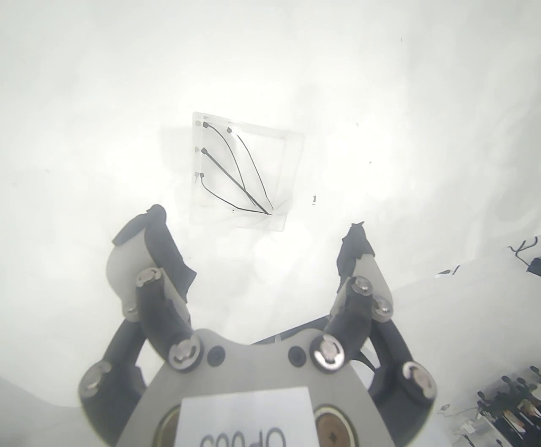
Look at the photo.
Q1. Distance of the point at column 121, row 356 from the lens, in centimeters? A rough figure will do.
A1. 7 centimeters.

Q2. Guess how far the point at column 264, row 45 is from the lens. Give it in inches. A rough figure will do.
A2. 7 inches.

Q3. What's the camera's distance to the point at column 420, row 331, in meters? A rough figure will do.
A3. 1.59 meters.

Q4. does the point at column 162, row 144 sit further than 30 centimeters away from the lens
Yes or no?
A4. No.

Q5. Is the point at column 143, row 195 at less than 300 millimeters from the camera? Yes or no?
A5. Yes.

